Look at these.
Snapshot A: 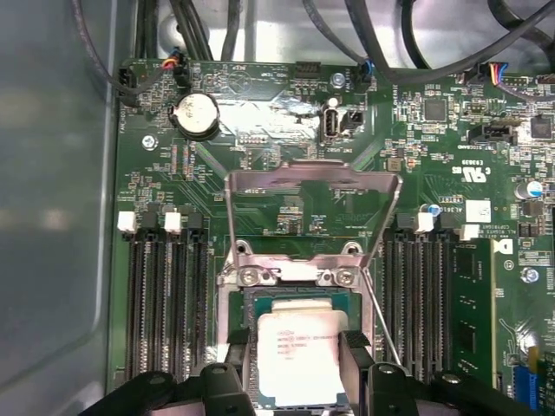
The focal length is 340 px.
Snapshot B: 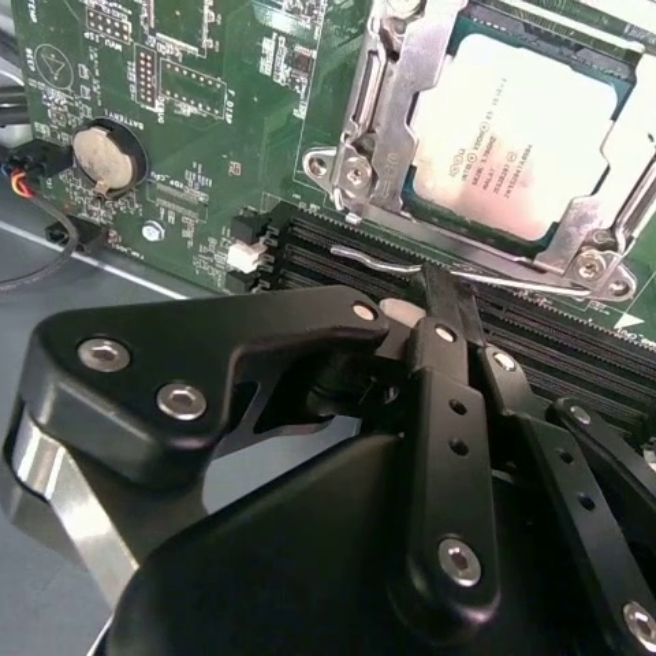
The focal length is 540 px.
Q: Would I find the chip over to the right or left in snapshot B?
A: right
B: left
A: A: right
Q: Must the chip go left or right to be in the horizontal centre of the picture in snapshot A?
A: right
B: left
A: B: left
